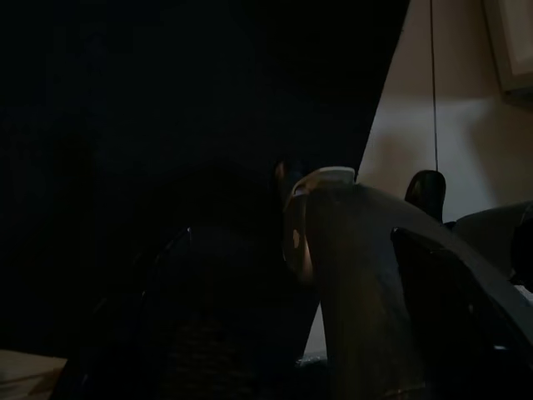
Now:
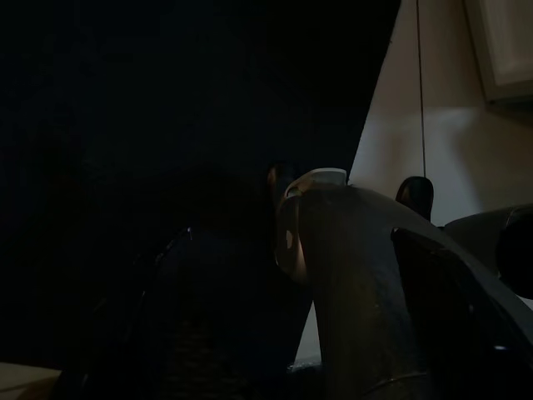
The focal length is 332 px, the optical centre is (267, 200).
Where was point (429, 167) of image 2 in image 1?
[441, 161]
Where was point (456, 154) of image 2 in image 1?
[470, 147]
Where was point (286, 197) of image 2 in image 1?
[294, 195]
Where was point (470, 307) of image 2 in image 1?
on the gripper
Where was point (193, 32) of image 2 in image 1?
[199, 25]
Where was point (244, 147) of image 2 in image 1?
[251, 141]
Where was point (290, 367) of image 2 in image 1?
[298, 361]
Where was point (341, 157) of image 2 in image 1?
[350, 152]
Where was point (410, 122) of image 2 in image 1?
[421, 115]
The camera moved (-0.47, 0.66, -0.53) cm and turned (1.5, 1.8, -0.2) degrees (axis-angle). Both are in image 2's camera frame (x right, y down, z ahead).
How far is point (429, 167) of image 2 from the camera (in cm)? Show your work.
Same point in image 1: (441, 161)
Lens distortion: small
Corrected for the turn = (441, 161) rotated by (-1.5, -1.8, 0.2) degrees = (428, 171)
Disparity in y = 171 - 167 = 4 px, too small to triangulate
Depth ~ 65.4 cm
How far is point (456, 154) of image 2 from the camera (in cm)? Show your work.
Same point in image 1: (470, 147)
Lens distortion: small
Corrected for the turn = (470, 147) rotated by (-1.5, -1.8, 0.2) degrees = (455, 157)
Disparity in y = 157 - 154 = 3 px, too small to triangulate
Depth ~ 65.6 cm
